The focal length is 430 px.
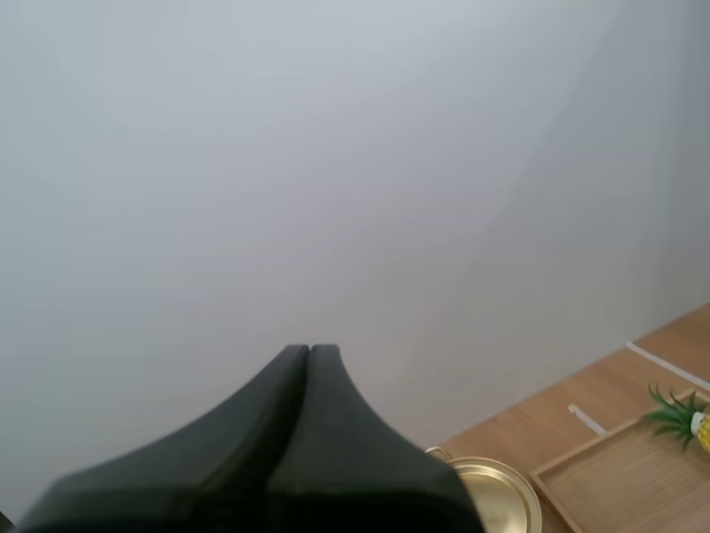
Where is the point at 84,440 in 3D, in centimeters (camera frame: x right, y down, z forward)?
(-37.1, 23.4, 57.0)

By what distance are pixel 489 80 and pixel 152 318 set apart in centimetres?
54.1

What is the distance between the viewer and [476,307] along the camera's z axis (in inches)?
25.83

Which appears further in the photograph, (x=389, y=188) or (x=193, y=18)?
(x=389, y=188)

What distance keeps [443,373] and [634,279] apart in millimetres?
358

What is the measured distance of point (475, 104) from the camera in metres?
0.578

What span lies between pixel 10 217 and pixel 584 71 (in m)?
0.752

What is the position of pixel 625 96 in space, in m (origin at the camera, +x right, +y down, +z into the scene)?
(0.384, -0.248, 0.626)

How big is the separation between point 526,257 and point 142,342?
1.818 feet

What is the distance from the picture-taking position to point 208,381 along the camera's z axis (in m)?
0.591

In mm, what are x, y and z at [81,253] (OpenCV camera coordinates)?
(-336, -14, 510)

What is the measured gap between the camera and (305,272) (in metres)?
0.583

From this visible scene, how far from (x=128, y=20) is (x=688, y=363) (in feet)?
2.901

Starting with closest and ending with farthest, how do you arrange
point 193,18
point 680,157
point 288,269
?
point 193,18
point 288,269
point 680,157

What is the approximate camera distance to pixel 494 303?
662 millimetres

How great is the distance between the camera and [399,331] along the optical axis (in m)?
0.638

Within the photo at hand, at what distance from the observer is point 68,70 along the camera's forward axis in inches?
18.18

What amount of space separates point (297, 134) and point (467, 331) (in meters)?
0.380

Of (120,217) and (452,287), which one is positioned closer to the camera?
(120,217)

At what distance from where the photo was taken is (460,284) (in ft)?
2.101

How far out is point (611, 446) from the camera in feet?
1.883

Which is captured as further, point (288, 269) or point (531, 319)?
point (531, 319)

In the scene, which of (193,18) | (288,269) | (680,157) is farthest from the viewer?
(680,157)
